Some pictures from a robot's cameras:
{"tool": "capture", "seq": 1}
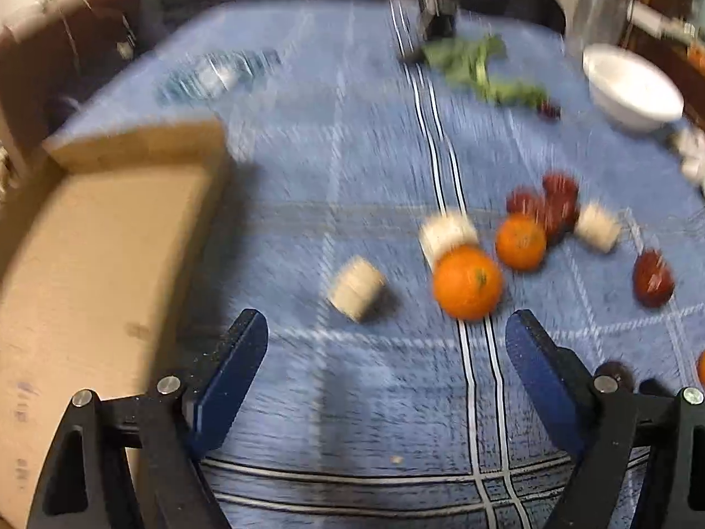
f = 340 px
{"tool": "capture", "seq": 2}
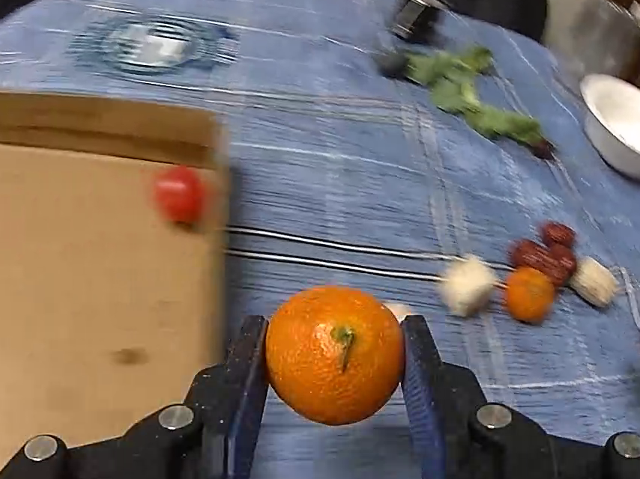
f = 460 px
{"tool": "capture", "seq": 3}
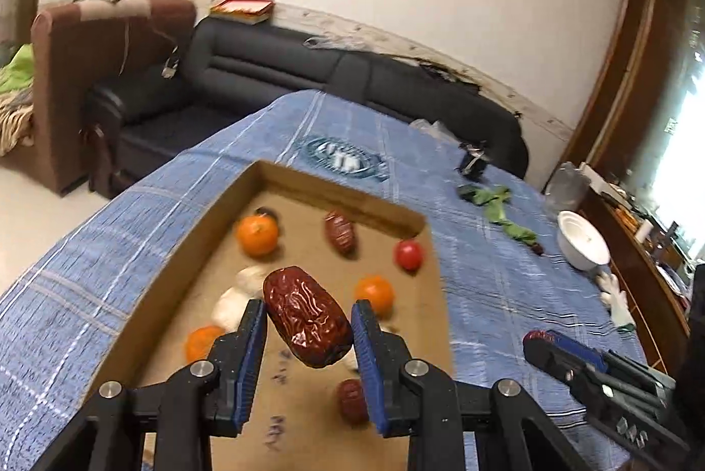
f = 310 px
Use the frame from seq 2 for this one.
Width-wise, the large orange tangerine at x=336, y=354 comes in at 33 millimeters.
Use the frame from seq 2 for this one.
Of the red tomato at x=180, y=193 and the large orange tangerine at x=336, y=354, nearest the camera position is the large orange tangerine.
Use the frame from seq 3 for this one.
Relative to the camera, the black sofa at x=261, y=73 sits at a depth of 1338 millimeters.
